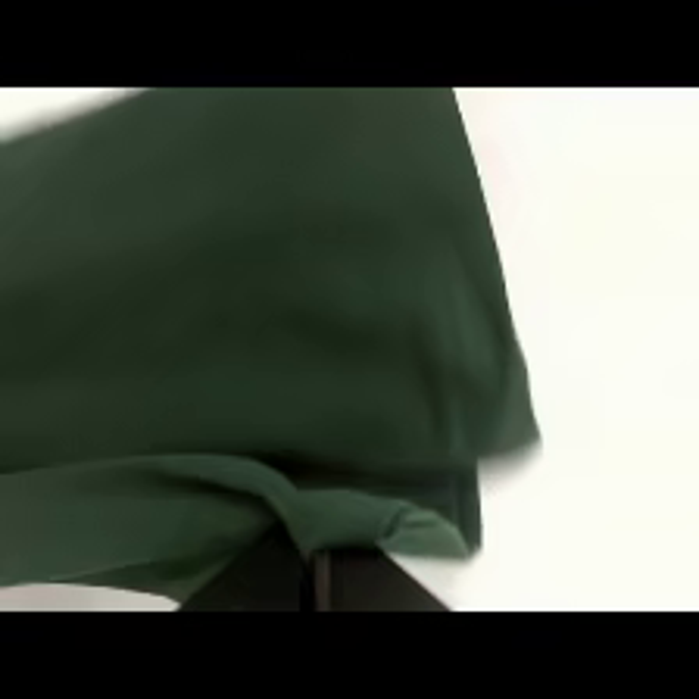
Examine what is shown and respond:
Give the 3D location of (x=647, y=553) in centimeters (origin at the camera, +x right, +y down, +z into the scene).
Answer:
(11.7, 5.6, 24.4)

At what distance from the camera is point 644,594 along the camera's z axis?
0.805 ft

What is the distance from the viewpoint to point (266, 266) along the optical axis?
0.880ft

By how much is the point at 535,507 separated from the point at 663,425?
0.165 ft

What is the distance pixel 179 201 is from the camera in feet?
0.91

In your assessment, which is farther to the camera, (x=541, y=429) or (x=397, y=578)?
(x=541, y=429)

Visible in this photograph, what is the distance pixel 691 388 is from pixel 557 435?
0.04 m

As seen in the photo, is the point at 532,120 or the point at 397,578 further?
the point at 532,120

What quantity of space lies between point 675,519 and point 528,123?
0.474ft

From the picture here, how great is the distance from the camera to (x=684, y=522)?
24.0 centimetres

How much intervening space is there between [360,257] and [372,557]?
135 millimetres

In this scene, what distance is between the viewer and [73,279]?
0.921 ft

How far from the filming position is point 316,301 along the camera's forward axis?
263 millimetres

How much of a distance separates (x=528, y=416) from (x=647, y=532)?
0.06 meters

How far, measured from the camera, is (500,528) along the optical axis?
25.9 centimetres

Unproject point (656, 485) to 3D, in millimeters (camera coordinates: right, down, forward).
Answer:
(119, 33, 242)

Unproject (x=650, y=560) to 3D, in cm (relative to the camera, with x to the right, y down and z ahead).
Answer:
(11.8, 5.8, 24.4)

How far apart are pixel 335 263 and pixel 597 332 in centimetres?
9.5

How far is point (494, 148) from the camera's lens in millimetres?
254

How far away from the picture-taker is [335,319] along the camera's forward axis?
0.26 m
